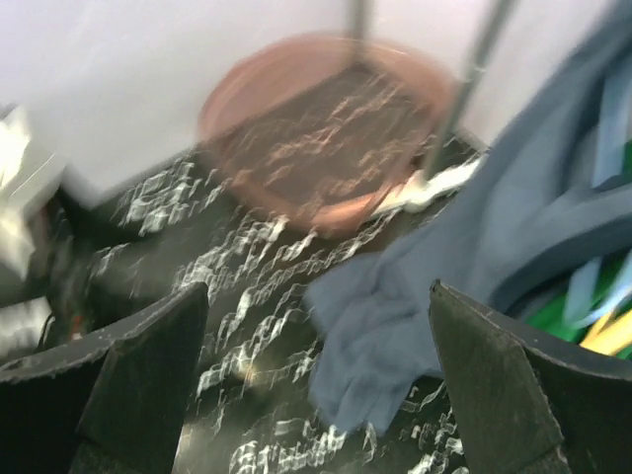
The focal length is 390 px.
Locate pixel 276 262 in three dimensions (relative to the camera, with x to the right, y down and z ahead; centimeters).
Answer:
(-6.6, 3.2, 60.0)

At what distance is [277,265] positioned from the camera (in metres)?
0.60

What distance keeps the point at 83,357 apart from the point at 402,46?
0.82 meters

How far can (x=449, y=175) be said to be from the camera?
0.66 m

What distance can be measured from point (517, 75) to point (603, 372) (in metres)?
0.66

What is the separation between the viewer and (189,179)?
67.5 centimetres

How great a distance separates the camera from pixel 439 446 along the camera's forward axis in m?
0.48

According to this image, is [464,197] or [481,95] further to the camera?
[481,95]

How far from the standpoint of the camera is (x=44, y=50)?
1.571 ft

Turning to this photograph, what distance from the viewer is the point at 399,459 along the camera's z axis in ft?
1.55

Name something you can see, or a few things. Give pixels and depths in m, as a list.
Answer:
- basin (325, 127): 0.737 m

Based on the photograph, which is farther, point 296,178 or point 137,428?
point 296,178

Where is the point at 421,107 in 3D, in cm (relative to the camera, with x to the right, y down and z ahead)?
(19.9, -26.4, 75.7)

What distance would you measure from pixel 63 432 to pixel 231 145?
689 mm

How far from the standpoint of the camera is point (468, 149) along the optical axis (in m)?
0.71

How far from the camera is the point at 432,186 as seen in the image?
0.65 metres

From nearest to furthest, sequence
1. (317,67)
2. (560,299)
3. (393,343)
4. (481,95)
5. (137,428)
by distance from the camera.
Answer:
(137,428) → (560,299) → (393,343) → (481,95) → (317,67)

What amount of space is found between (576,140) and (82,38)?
1.904 ft
